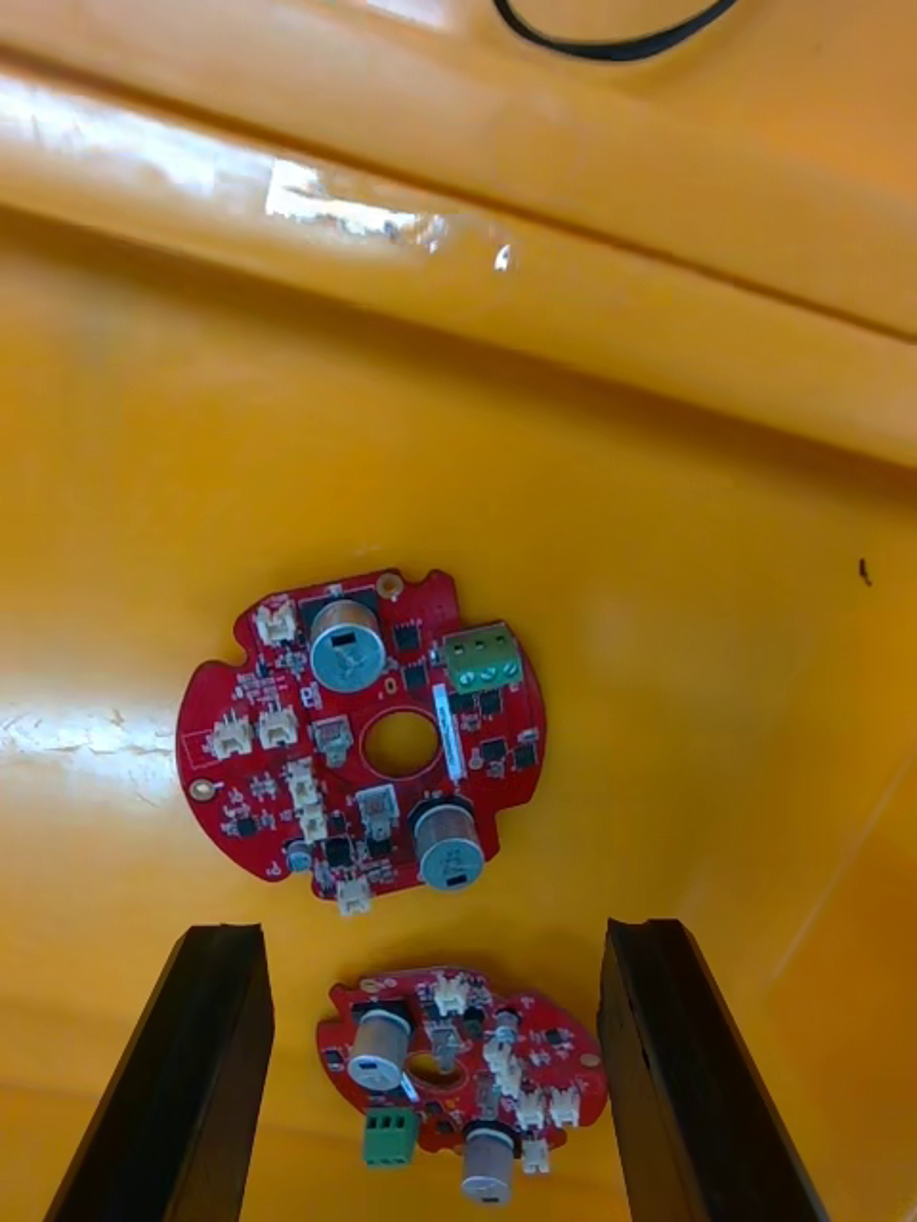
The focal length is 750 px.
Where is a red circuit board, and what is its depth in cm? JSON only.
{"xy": [249, 808], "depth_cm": 18.7}
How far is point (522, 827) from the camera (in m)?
0.208
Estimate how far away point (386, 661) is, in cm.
17.7
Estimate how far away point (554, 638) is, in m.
0.186
